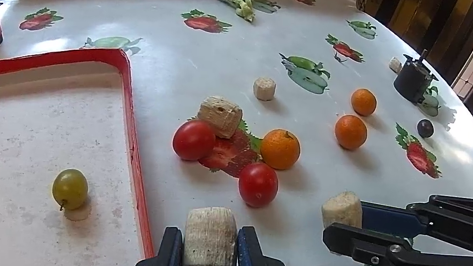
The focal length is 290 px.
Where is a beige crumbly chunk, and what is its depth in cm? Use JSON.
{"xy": [211, 226], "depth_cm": 11.9}
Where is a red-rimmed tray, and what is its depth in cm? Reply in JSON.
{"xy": [7, 123], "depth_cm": 22.5}
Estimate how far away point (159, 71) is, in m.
0.311
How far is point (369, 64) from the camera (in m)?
0.455
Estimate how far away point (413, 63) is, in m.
0.387
